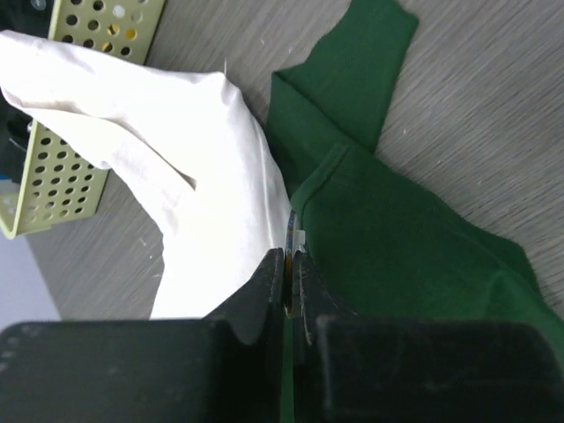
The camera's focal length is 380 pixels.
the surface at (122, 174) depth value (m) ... 0.29
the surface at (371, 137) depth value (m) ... 0.22
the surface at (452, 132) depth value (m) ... 0.20
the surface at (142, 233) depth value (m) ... 0.38
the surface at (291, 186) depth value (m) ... 0.23
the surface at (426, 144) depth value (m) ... 0.21
